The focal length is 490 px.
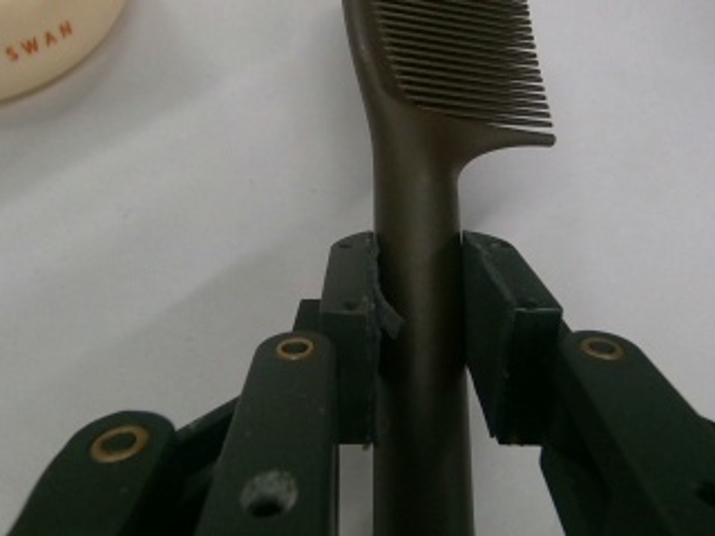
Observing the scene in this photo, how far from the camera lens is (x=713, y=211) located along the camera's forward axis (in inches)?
6.15

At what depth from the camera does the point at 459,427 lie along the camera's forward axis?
8.6 cm

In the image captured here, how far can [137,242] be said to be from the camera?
0.13 meters

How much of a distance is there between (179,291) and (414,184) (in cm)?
6.8

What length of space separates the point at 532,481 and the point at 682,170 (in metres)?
0.12

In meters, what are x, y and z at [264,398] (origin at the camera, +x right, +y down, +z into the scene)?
(-0.012, 0.016, 0.061)

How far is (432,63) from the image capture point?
0.331 ft

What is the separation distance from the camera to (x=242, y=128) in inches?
5.74

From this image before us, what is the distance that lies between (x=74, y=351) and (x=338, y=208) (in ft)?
0.25

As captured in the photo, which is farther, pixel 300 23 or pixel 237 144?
pixel 300 23

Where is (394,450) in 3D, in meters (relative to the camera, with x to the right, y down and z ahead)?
(0.006, 0.032, 0.085)

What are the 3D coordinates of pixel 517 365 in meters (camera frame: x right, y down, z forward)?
(0.025, 0.015, 0.075)

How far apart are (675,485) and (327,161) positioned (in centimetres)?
11.8

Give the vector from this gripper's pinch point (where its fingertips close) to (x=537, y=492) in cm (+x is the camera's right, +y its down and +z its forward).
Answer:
(3.1, 4.9, 0.5)

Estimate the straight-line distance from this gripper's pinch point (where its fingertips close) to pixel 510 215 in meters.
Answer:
0.05

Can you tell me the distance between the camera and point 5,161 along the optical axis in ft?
0.43

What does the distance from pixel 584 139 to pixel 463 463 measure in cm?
12.3

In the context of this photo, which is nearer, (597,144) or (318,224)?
(318,224)

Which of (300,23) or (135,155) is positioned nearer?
(135,155)

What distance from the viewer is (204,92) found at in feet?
0.49

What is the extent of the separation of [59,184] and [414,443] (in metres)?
0.12

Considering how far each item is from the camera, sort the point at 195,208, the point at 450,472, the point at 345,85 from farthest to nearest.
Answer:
the point at 345,85 > the point at 195,208 > the point at 450,472

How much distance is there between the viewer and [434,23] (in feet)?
0.35

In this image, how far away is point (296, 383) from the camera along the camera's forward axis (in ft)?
0.21

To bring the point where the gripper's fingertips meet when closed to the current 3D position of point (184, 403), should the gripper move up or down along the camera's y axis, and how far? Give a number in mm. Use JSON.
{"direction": "down", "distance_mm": 26}

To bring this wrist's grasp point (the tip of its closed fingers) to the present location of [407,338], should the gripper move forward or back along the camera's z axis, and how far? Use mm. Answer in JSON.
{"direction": "back", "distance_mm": 23}

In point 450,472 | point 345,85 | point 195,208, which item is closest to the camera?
point 450,472
